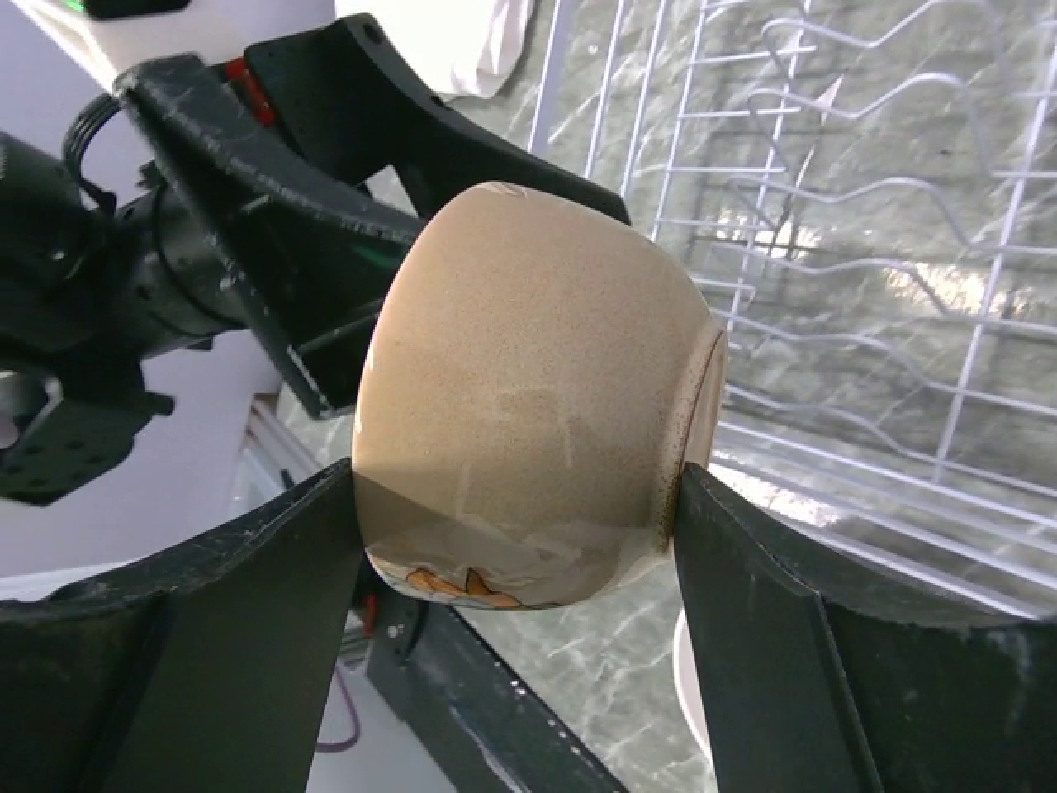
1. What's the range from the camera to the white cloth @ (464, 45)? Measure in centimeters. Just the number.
48
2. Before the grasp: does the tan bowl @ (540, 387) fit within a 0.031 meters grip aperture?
No
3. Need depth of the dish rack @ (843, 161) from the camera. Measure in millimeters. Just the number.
327
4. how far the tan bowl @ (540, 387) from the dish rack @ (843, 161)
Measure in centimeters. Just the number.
28
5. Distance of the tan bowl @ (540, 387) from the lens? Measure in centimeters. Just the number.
13
